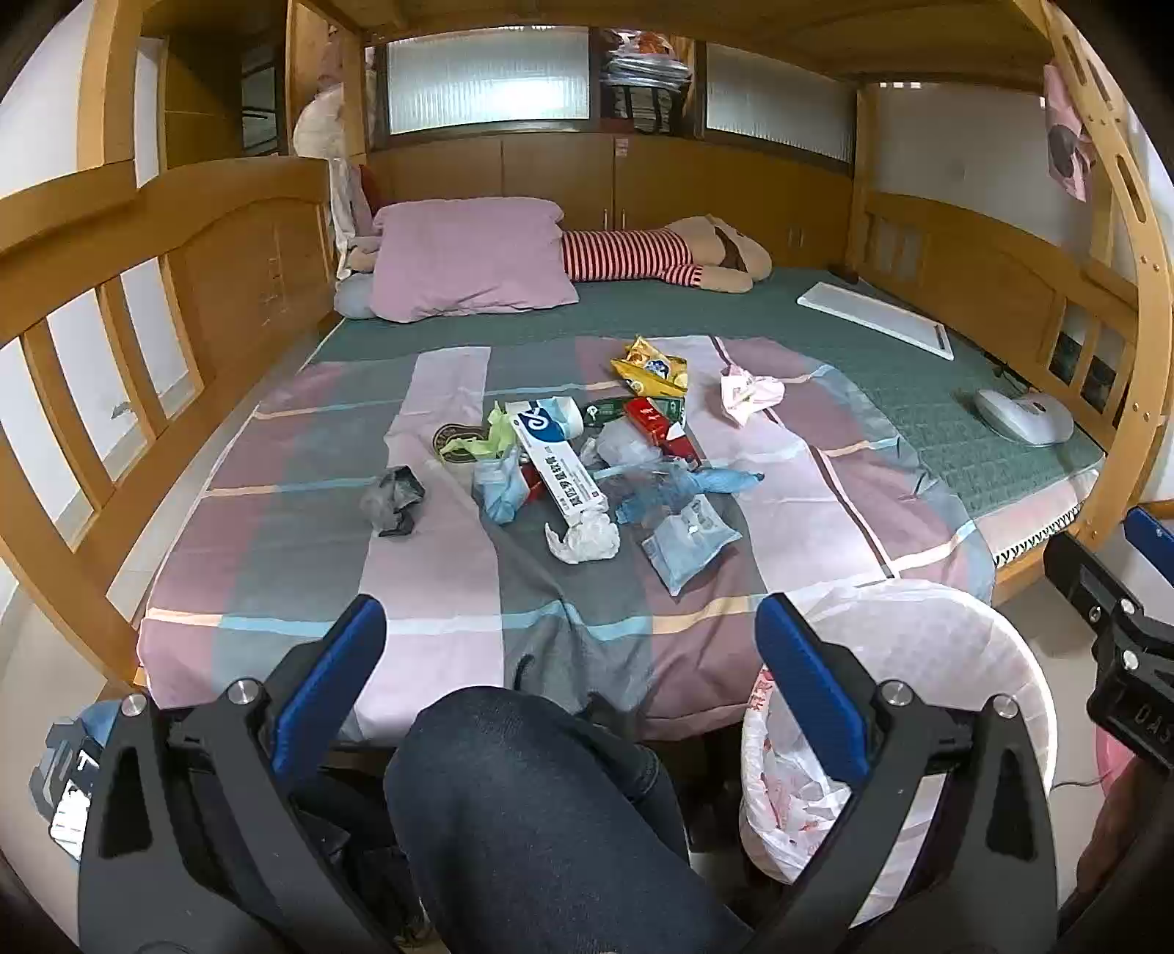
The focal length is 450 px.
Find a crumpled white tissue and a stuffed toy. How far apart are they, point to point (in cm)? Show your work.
Crumpled white tissue: pixel (584, 540), depth ~ 39.5 cm
Stuffed toy: pixel (661, 257), depth ~ 117.7 cm
Difference across the image ~ 72.1 cm
Depth difference = 117.7 - 39.5 = 78.2 cm
Straight-line distance = sqrt(difference across the image**2 + depth difference**2) = sqrt(72.1**2 + 78.2**2) = 106.4 cm
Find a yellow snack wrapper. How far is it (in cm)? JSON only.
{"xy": [650, 368], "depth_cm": 63.8}
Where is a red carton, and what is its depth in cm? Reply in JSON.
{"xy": [657, 426], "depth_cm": 44.1}
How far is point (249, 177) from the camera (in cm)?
53.9
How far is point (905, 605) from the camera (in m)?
0.300
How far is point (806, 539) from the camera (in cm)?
41.5
